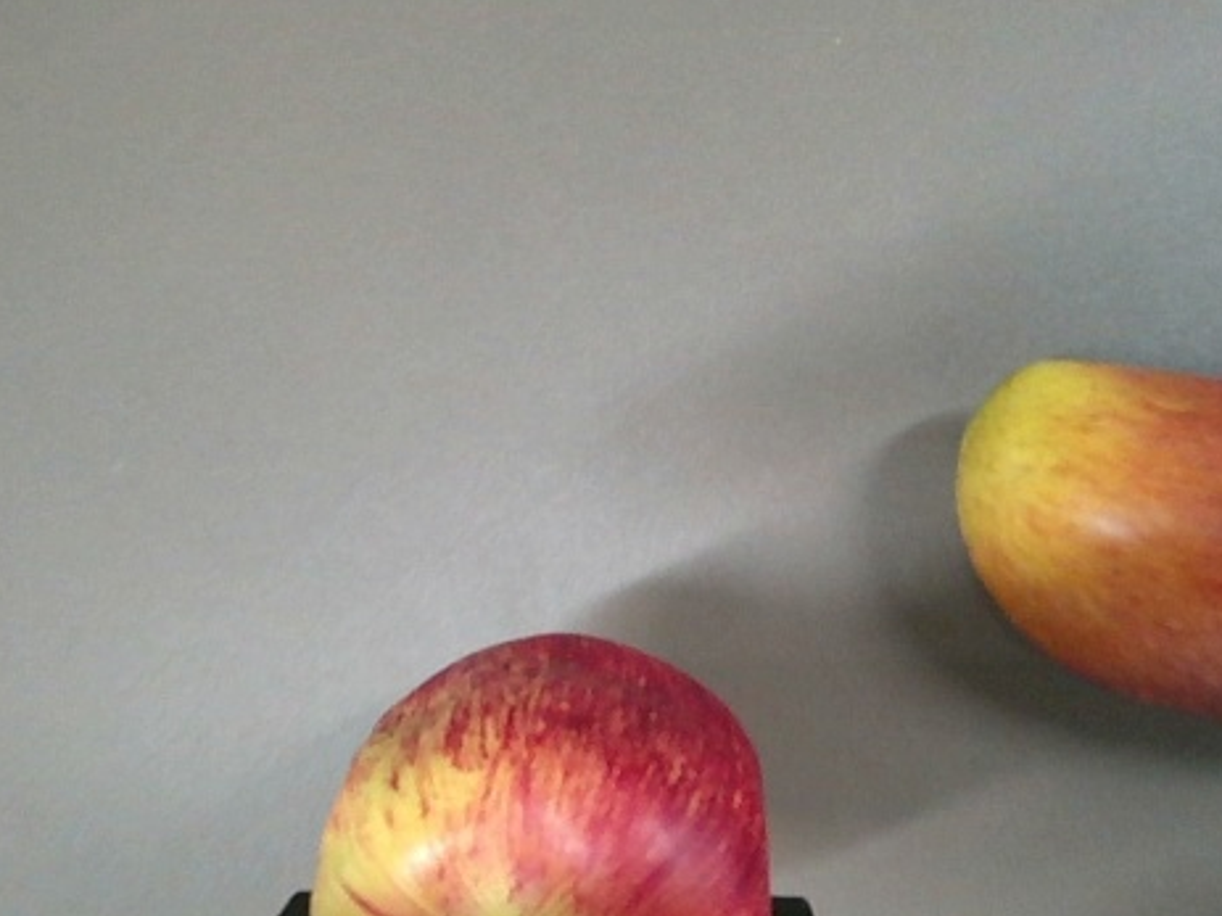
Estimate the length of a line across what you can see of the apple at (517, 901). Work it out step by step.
Actual size: about 6.3 cm
Opposite edges: (312, 901), (769, 901)
Size in the image = 769 - 312 = 457 px
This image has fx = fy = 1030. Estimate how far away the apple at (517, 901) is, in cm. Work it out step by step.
Distance from the camera = focal length * actual size / size in the image = 1030 * 6.3 / 457 = 14.2 cm
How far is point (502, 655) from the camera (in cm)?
15.4
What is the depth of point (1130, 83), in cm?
21.6
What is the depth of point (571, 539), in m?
0.243
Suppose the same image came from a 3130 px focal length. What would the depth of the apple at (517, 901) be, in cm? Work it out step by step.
Distance from the camera = focal length * actual size / size in the image = 3130 * 6.3 / 457 = 43.1 cm
